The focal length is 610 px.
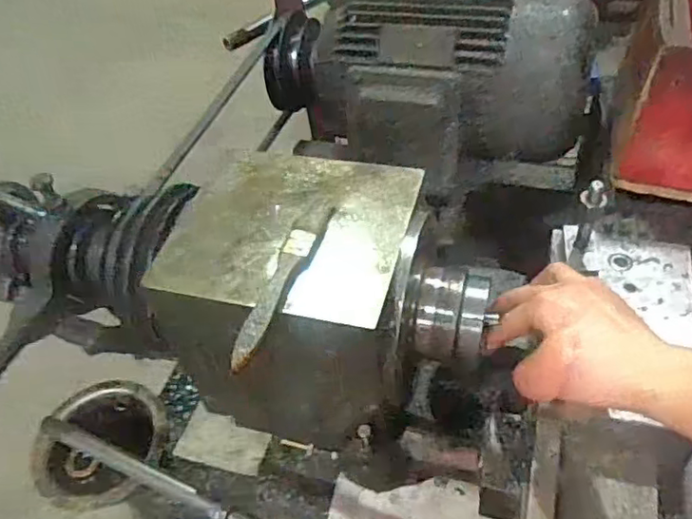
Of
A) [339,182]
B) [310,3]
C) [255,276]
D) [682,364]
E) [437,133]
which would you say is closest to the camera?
[682,364]

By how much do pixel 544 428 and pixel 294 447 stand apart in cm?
27.6

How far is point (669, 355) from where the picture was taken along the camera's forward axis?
1.169 feet

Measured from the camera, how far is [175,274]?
441mm

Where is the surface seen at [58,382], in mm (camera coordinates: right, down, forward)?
(-626, 268, 1325)

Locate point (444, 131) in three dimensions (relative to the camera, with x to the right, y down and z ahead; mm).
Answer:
(102, -133, 633)

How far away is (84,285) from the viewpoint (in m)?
0.54

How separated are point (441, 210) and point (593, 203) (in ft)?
0.92

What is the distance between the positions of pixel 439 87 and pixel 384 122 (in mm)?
69

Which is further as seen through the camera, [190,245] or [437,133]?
[437,133]

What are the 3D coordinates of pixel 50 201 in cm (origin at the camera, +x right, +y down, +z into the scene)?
(-24.5, -4.8, 50.6)

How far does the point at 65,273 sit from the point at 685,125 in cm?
56.2

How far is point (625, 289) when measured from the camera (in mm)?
509

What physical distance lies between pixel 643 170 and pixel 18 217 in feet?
1.93

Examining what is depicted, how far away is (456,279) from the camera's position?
18.02 inches

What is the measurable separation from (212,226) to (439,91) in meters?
0.29

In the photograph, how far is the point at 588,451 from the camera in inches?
17.94

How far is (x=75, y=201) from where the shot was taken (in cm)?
52.1

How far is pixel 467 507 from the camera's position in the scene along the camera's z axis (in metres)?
0.56

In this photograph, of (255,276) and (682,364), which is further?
(255,276)

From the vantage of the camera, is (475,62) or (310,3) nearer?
(475,62)

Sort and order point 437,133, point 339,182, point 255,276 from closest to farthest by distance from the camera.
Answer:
point 255,276
point 339,182
point 437,133

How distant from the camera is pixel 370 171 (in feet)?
1.60
